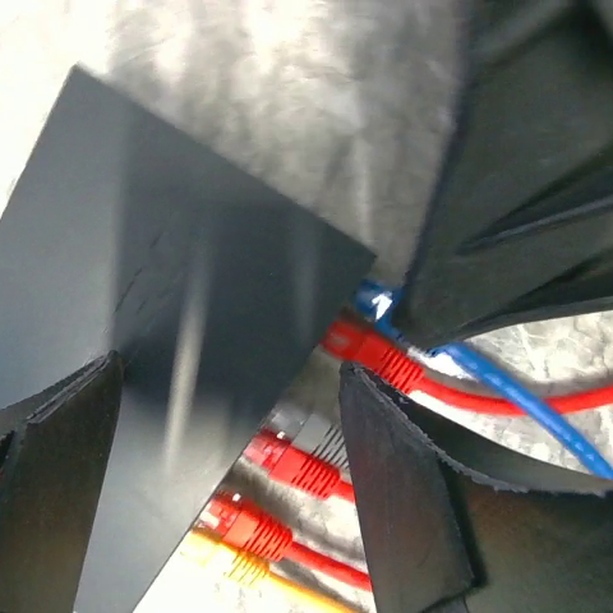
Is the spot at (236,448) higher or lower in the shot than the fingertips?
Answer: lower
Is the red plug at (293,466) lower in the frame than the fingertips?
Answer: yes
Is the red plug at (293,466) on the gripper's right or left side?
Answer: right
